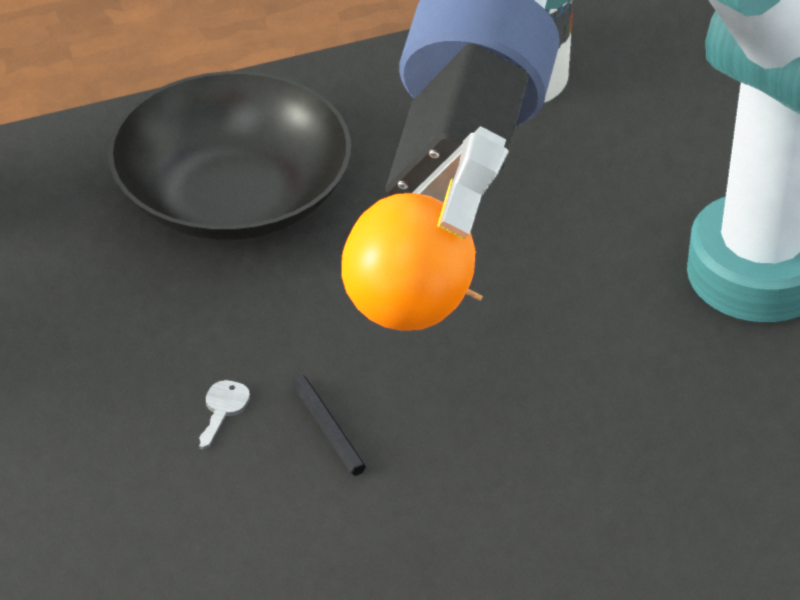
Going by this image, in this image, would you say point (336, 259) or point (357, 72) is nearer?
point (336, 259)

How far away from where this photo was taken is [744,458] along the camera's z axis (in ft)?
4.374

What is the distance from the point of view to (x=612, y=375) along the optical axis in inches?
54.31

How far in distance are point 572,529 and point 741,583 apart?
9.6cm

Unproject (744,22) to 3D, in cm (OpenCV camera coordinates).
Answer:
(18.0, -14.5, 123.3)

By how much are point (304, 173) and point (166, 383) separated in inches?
7.56

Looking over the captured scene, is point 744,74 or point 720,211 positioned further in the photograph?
point 720,211

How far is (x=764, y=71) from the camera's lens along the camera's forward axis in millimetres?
1293

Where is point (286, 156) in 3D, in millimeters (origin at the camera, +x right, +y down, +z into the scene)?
(-72, -92, 1509)

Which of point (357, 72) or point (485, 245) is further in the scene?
point (357, 72)

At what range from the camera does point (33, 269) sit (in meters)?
1.443

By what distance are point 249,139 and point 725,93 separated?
1.040 ft

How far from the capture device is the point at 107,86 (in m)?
2.972

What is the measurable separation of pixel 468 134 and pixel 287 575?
0.286 m

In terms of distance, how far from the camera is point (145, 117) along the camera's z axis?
1501 millimetres

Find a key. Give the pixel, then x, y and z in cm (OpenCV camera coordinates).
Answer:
(223, 406), at (-10.1, 6.1, 135.6)

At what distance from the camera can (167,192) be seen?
58.54 inches

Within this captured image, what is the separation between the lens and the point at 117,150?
4.827 feet
